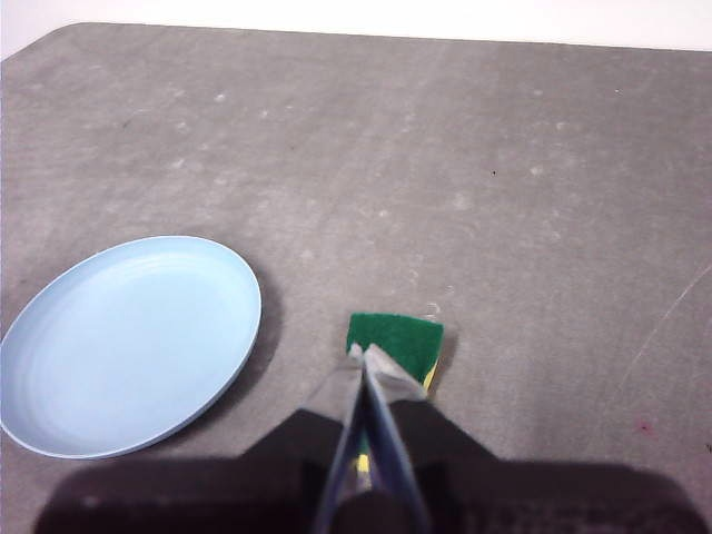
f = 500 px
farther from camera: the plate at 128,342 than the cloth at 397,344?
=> Yes.
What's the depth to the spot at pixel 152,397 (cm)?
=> 36.7
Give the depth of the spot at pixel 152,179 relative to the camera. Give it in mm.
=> 565
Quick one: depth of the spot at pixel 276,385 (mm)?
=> 373
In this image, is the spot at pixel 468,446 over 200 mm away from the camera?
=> No.
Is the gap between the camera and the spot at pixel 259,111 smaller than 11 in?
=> No.
